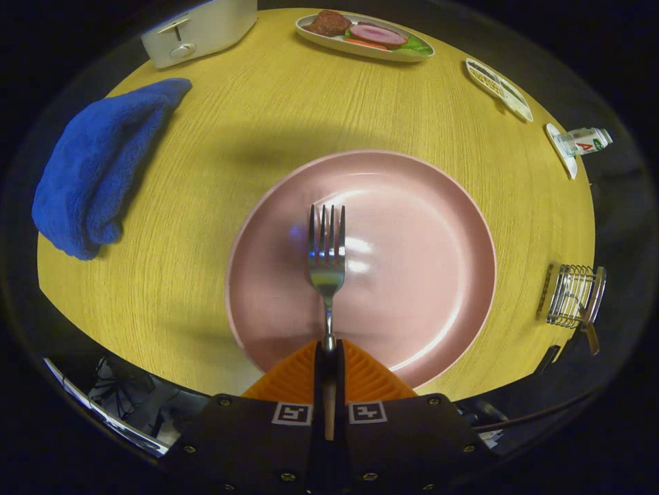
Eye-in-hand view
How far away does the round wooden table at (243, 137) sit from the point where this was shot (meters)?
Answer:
Approx. 0.157 meters.
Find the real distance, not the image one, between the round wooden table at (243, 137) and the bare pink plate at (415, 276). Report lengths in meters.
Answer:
Approx. 0.192 meters.
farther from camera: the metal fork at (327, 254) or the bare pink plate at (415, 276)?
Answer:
The bare pink plate.
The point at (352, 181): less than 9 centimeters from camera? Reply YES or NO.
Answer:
NO.
